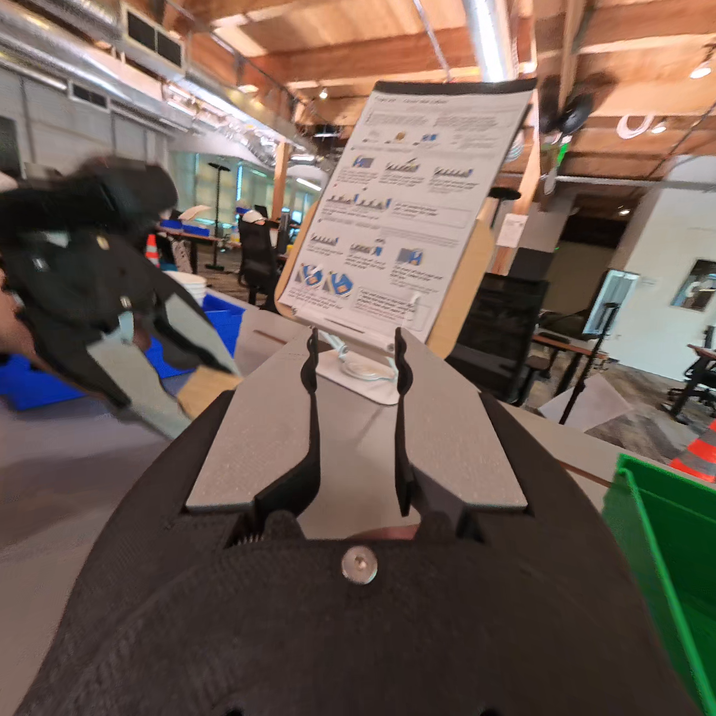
Seen from the camera, the spot at (658, 475) lies at a depth of 28.3 centimeters.
The distance from the spot at (21, 48) to the spot at (169, 555) is 776.6 centimeters.
The spot at (473, 224) sits deeper in the scene than the spot at (315, 688), by 40.0 centimeters.
